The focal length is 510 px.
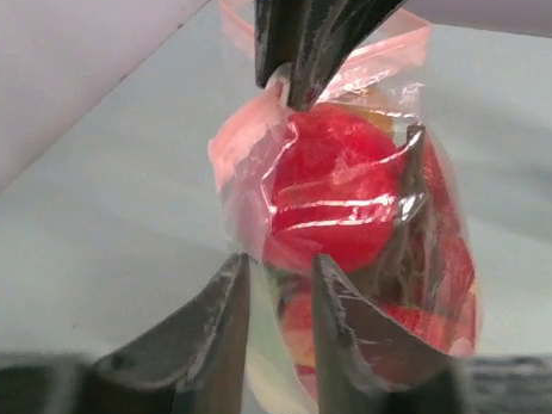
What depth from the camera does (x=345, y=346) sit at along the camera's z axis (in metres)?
0.085

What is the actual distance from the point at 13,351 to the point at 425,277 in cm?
45.1

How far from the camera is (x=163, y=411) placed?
53 mm

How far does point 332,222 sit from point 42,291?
1.489 feet

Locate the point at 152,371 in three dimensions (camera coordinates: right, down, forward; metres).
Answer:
(-0.017, 0.022, 0.069)

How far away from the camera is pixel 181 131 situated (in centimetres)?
67.4

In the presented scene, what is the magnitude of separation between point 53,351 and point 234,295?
44.8cm

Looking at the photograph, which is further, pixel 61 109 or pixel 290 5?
pixel 61 109

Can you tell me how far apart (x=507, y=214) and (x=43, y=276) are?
19.09 inches

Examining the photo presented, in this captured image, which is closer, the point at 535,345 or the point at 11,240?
the point at 535,345

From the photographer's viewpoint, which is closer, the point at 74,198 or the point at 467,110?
the point at 467,110

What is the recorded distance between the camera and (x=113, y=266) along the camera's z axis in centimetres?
54.8

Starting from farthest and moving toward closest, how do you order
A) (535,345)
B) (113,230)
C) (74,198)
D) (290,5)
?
(74,198)
(113,230)
(535,345)
(290,5)

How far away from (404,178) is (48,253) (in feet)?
1.601

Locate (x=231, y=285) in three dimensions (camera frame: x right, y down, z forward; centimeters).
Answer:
(-1.0, 1.8, 11.7)

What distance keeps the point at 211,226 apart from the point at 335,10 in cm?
42.8

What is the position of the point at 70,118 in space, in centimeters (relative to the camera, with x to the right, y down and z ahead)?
(-29.7, -12.8, 74.6)

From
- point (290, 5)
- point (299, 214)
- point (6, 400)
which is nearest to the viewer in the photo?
point (6, 400)

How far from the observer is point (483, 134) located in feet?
1.829

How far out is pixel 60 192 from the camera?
2.126 feet

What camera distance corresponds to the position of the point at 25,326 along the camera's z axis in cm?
52.2

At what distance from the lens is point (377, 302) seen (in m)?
0.196

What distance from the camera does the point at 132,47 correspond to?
807 millimetres
